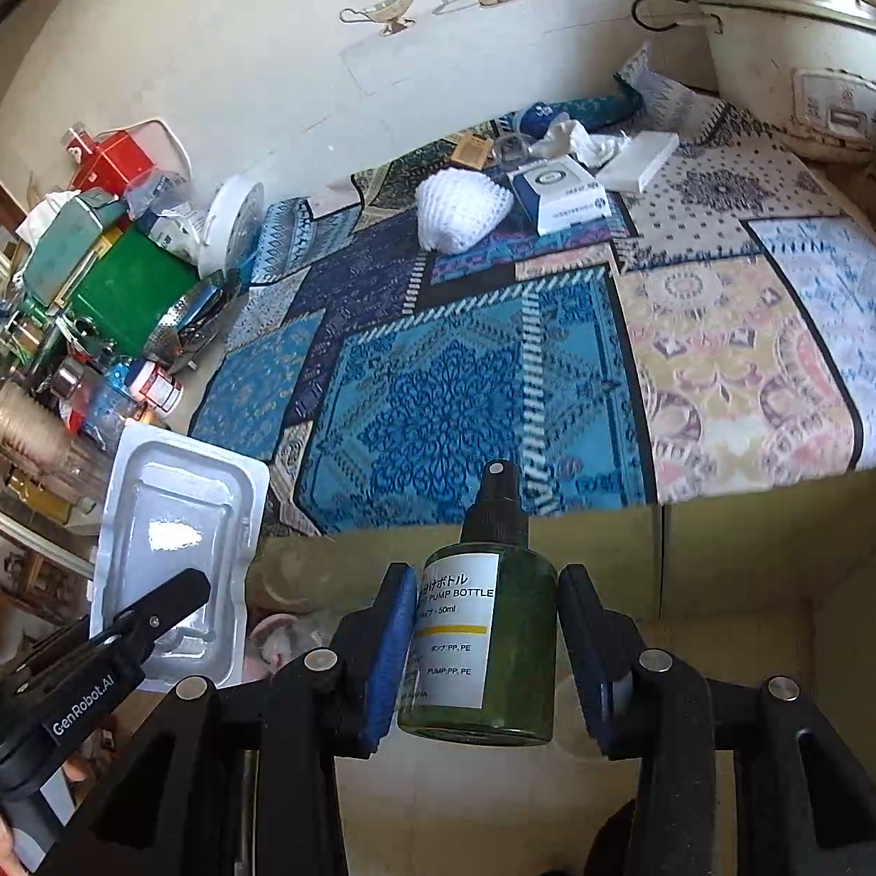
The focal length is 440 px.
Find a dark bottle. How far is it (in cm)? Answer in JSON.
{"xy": [484, 636], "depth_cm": 9.9}
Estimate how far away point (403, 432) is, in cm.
29.9
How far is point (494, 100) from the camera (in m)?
0.453
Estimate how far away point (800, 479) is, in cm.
20.3
